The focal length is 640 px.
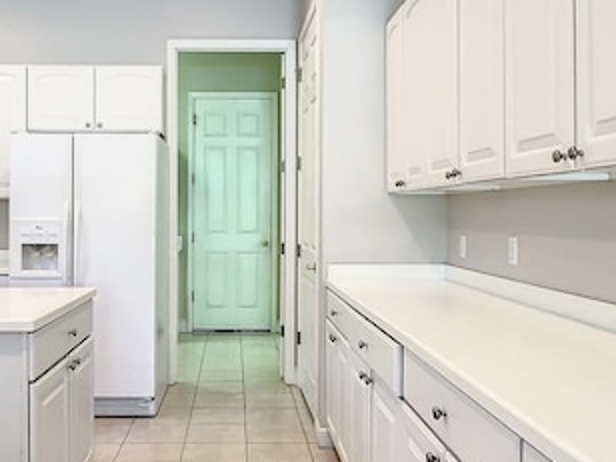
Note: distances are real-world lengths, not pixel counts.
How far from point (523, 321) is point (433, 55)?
1.13 m

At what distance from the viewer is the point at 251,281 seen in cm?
654

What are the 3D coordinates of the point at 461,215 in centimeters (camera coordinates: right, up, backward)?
(70, 8, -314)

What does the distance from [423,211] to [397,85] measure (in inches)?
25.7

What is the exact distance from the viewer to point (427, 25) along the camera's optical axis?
2691 mm

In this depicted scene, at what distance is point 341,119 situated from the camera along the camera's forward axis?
3.29 metres

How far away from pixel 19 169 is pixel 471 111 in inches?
105

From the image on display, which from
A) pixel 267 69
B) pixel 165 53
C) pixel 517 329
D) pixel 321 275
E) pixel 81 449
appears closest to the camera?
pixel 517 329

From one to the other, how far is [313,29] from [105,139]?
137 cm

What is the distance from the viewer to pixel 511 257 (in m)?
2.62

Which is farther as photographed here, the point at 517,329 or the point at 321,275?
the point at 321,275

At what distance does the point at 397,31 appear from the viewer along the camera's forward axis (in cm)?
310

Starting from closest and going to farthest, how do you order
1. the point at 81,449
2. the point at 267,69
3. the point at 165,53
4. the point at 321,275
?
the point at 81,449
the point at 321,275
the point at 165,53
the point at 267,69

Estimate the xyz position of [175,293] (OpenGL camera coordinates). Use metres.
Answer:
(-0.96, -0.44, -4.45)

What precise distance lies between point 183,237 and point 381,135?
3341 mm

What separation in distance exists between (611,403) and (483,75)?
125 centimetres

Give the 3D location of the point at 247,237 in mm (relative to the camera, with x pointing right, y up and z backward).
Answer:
(-654, -62, -6521)

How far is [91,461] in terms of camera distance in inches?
110

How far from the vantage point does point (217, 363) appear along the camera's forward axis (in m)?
5.22

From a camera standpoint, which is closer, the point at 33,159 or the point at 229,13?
the point at 33,159

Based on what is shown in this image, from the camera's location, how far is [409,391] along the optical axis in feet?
5.81

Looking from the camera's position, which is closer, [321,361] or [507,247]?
[507,247]

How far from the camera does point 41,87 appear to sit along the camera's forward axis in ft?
13.3
